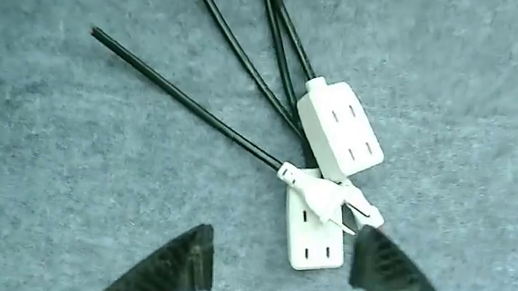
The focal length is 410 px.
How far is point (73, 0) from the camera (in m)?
0.232
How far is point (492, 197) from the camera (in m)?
0.252
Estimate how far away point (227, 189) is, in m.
0.248
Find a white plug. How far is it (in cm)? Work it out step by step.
Location: (338, 131)
Endpoints: (315, 78), (356, 172)
Size in pixels = sqrt((356 - 315)^2 + (172 - 78)^2) = 103 px
Physical size: about 5.6 cm
Depth = focal length * physical size / size in pixels = 410 * 5.6 / 103 = 22.3 cm
